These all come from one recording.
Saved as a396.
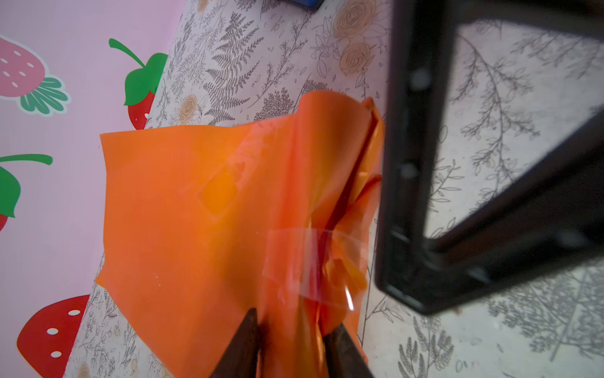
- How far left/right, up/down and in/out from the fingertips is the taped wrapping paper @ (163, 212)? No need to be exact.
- Left by 9 centimeters; up by 1 centimeter; forward by 6 centimeters
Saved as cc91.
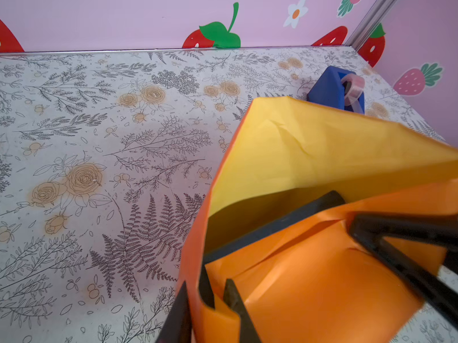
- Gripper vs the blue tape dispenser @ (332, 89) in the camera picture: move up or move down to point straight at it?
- Up
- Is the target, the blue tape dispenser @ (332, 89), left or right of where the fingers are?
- Right
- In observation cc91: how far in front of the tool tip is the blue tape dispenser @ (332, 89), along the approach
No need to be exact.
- Roughly 30 centimeters
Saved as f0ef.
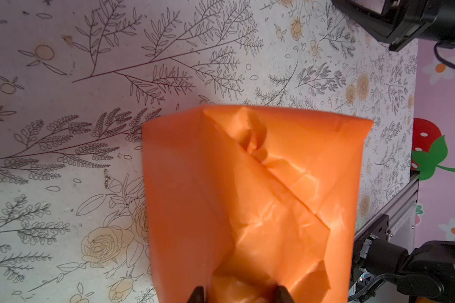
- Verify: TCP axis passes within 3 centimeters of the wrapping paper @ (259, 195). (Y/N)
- N
